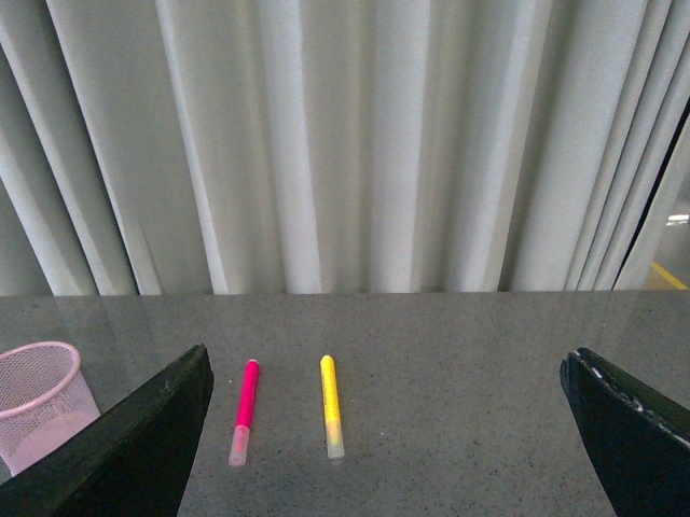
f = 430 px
What's the z-distance of pixel (395, 186) from the camera? A rough figure will do.
60 cm
how far pixel (399, 105) from pixel (453, 310)
A rough figure will do.
30 cm
What's the camera depth reading for pixel (218, 480)? A rough figure will do.
39 cm
please estimate depth for pixel (399, 105)
A rough figure will do.
54 cm
How far is pixel (136, 186) from pixel (218, 480)? A rough figure will do.
40 cm
Tell me whether pixel (313, 303) is closer to the camera than pixel (445, 369).
Nope
depth of pixel (136, 186)
A rough figure will do.
59 cm
